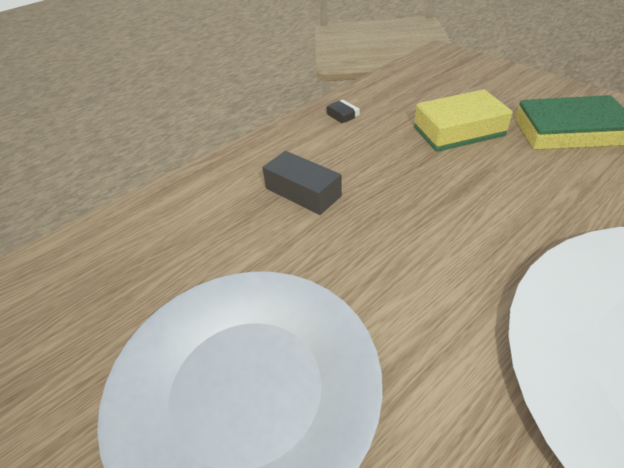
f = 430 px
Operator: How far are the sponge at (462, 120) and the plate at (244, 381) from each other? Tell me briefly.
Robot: Just about 337 mm.
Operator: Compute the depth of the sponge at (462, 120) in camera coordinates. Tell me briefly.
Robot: Around 453 mm.
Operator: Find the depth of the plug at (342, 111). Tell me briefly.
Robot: Approximately 517 mm.
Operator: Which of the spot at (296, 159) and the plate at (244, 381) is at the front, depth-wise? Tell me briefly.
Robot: The plate at (244, 381) is closer to the camera.
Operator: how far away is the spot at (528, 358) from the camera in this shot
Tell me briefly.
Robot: Its depth is about 278 mm.
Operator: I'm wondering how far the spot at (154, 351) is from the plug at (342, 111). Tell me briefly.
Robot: Straight line: 346 mm.
